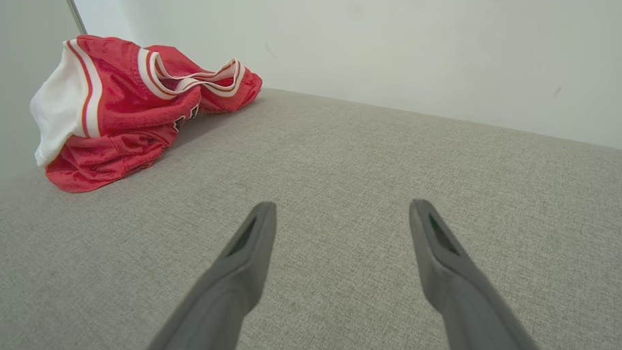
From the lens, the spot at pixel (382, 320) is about 17 cm away.
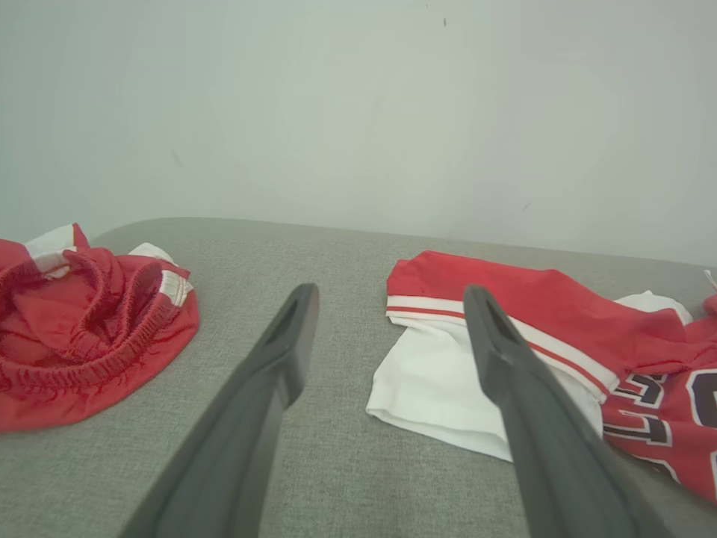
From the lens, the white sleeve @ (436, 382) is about 23 cm away.
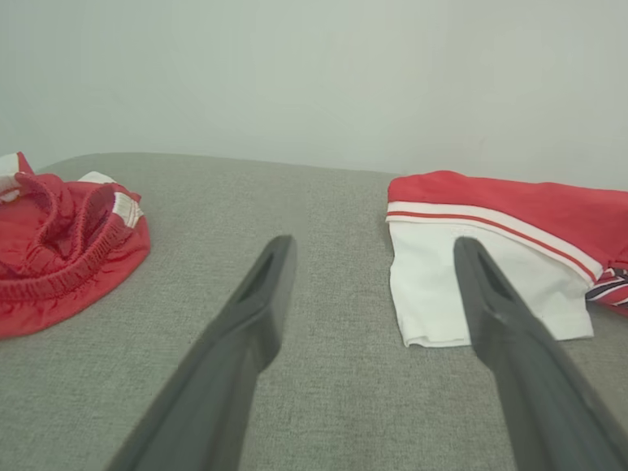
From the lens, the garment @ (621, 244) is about 25 cm away.
